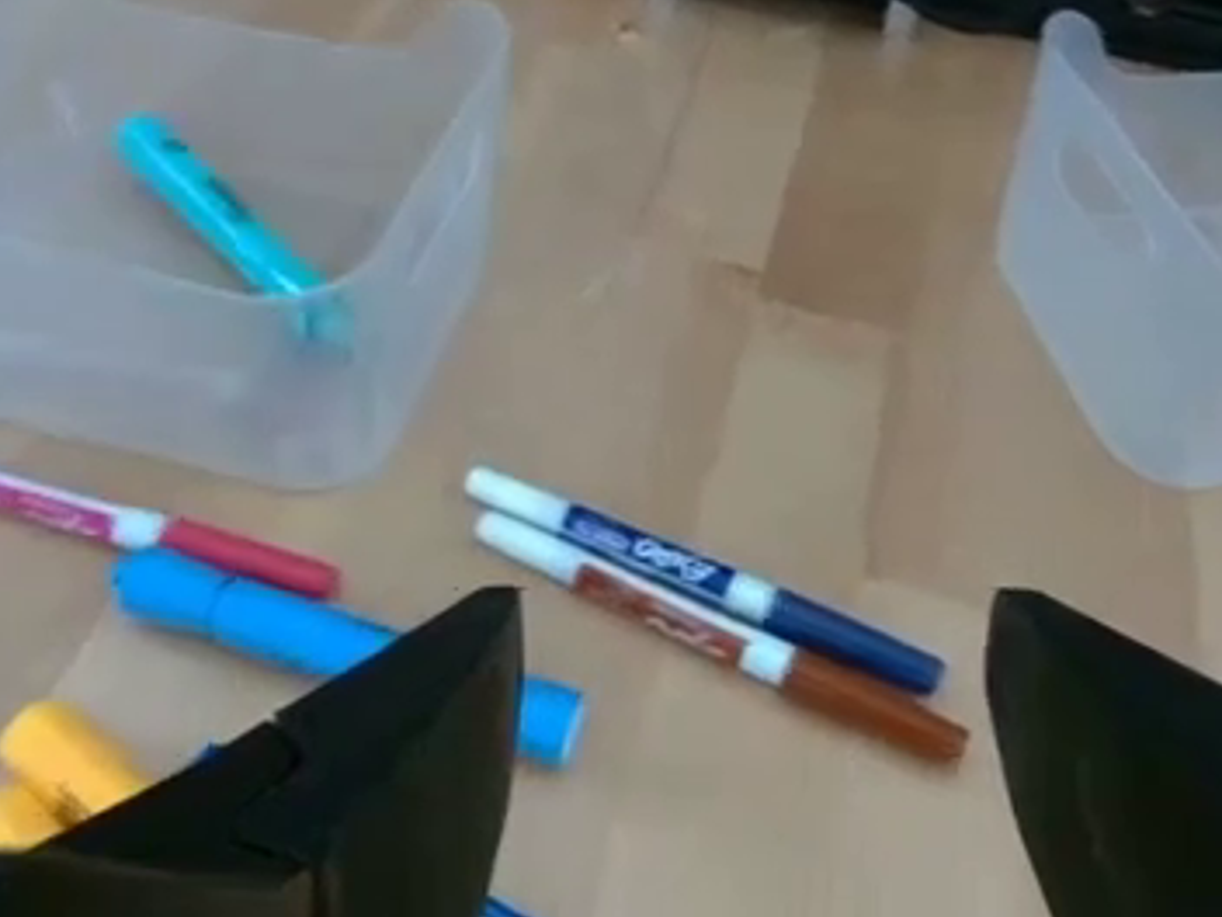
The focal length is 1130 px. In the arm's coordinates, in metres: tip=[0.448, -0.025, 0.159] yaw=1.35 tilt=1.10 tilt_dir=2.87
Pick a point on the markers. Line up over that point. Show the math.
Markers: pixel (713, 588)
Where the gripper would land: below the picture
Offset right in the picture ~ 0.024 m
Offset up in the picture ~ 0.111 m
Picture right, in the arm's axes = (cos(yaw), sin(yaw)) = (cos(1.35), sin(1.35)) = (0.219, 0.976)
Picture up, in the arm's axes = (-sin(yaw), cos(yaw)) = (-0.976, 0.219)
Move = offset right * picture right + offset up * picture up = 0.024 * (0.219, 0.976) + 0.111 * (-0.976, 0.219) = (-0.103, 0.048) m
Goal = tip + move = (0.448, -0.025) + (-0.103, 0.048) = (0.345, 0.023) m
Distance to move = sqrt((-0.103)**2 + 0.048**2) = 0.114 m
Lined up before the move (within 0.02 m)? 0.114 >= 0.02, so no
